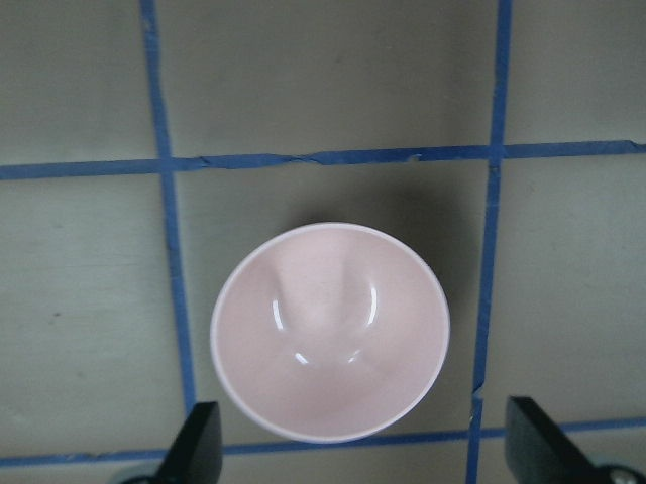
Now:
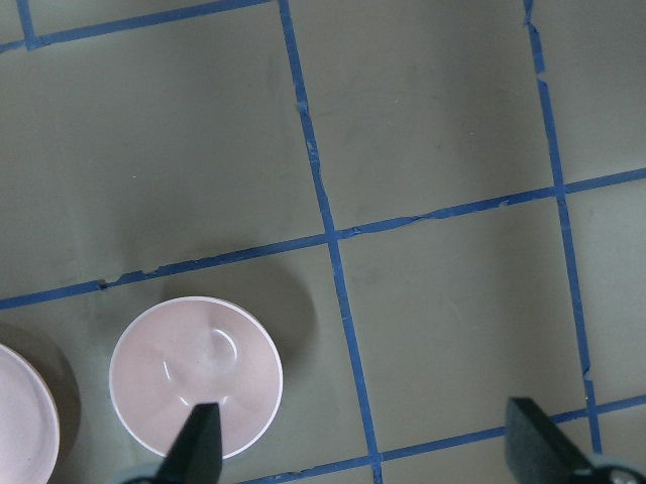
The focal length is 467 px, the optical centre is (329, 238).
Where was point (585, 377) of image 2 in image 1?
[476, 395]
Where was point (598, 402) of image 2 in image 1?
[484, 425]
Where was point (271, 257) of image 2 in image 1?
[75, 180]
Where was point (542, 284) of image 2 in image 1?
[446, 274]
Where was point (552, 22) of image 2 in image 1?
out of view
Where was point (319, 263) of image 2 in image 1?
[145, 199]
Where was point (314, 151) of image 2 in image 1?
[149, 33]
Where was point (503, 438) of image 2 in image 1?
[362, 448]
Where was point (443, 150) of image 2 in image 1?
[342, 66]
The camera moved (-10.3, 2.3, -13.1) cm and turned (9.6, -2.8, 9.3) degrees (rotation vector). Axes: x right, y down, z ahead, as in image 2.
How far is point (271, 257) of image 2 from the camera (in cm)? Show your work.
Same point in image 1: (75, 180)
Lens distortion: small
Without the rotation = (75, 180) rotated by (-9.6, 2.8, -9.3) degrees = (104, 298)
Disparity in x = 104 - 271 = -167 px
Pixels from centre = 104 - 329 = -225 px
Depth = (focal length * move right - pixels from centre * move ahead) / disparity = (467 * (-10.3) - (-225) * (-13.1)) / (-167) = (-4810.1 - 2947.5) / (-167) = -7757.6 / (-167) = 46.5 cm
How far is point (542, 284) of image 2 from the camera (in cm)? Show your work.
Same point in image 1: (446, 274)
Lens distortion: small
Without the rotation = (446, 274) rotated by (-9.6, 2.8, -9.3) degrees = (485, 333)
Disparity in x = 485 - 542 = -57 px
Pixels from centre = 485 - 329 = 156 px
Depth = (focal length * move right - pixels from centre * move ahead) / disparity = (467 * (-10.3) - 156 * (-13.1)) / (-57) = (-4810.1 - (-2043.6)) / (-57) = -2766.5 / (-57) = 48.5 cm
